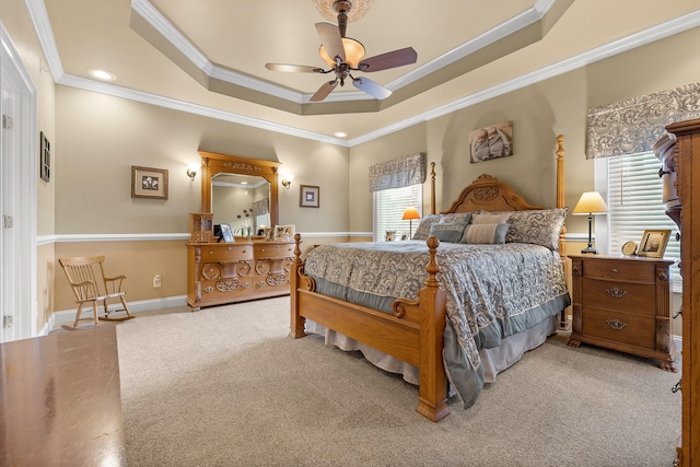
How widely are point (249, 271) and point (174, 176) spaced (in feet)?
5.35

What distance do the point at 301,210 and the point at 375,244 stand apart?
286 cm

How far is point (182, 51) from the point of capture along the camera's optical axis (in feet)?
11.1

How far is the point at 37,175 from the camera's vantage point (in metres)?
2.63

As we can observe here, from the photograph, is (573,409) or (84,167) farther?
(84,167)

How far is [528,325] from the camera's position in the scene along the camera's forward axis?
2.35 m

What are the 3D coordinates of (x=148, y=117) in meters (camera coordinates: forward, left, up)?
(4.05, 2.59, 1.49)

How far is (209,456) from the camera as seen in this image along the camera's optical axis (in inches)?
56.7

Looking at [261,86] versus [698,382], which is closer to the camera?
[698,382]

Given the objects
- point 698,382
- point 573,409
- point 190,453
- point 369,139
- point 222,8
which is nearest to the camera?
point 698,382

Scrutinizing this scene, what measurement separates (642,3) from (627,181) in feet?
4.66

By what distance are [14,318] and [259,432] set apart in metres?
2.15

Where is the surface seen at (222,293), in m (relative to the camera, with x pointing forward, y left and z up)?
(4.18, 1.69, -0.80)

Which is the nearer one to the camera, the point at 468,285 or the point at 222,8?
the point at 468,285

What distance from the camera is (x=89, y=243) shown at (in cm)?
370

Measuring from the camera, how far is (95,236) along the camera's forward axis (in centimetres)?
372

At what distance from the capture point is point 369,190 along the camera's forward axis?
576cm

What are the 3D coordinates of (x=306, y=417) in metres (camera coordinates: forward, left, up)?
(1.74, 0.24, -1.01)

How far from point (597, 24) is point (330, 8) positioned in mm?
2285

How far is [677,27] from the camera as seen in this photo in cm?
263

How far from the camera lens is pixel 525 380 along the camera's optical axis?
213cm

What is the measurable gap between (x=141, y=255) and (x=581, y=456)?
4574mm

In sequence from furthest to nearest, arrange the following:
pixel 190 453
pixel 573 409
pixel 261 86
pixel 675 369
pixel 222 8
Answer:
1. pixel 261 86
2. pixel 222 8
3. pixel 675 369
4. pixel 573 409
5. pixel 190 453
